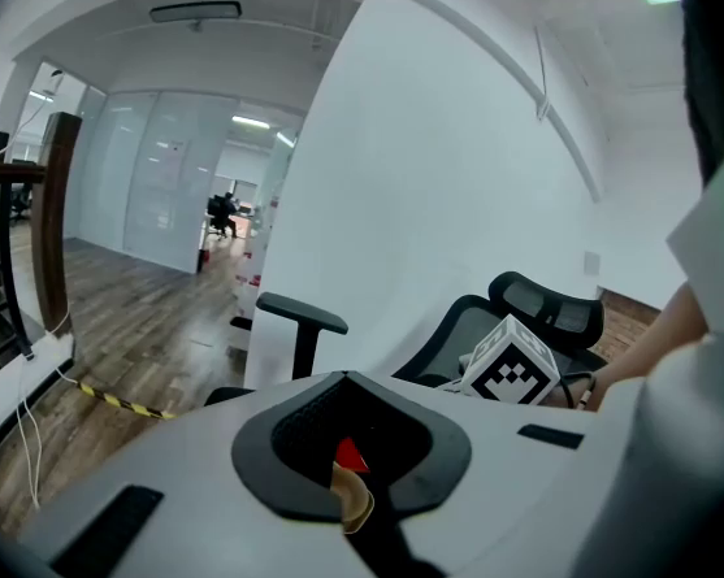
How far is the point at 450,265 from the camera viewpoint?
0.745 meters

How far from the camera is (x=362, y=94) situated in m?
0.451

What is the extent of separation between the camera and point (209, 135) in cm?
159.0

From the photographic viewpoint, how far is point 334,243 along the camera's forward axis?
0.588m

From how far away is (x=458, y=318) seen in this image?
635 mm

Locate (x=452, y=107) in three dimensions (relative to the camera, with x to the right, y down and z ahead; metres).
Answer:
(0.359, -0.667, 0.538)

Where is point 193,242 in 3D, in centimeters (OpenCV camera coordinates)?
(-213.9, -57.3, 194.5)

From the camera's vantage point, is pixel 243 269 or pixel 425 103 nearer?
pixel 425 103

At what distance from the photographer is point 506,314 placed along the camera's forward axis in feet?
1.808

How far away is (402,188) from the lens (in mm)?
593

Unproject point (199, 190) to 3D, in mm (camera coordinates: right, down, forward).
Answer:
(-1981, -1203, 1777)

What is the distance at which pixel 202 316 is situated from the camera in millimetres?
1435

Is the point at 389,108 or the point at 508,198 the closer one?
the point at 389,108

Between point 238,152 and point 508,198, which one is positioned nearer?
point 508,198

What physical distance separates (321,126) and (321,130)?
0.041ft

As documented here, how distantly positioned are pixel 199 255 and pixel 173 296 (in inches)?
34.80

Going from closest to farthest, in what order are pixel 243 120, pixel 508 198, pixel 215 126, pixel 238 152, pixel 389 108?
pixel 389 108
pixel 508 198
pixel 215 126
pixel 243 120
pixel 238 152

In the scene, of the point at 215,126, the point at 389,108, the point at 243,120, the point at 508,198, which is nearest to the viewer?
the point at 389,108

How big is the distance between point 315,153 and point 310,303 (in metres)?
0.462

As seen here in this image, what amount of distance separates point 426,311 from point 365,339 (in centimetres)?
26.8

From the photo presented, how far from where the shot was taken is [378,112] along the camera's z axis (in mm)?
486

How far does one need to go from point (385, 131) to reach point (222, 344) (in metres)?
1.649

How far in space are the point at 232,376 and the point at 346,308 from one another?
99.9 centimetres
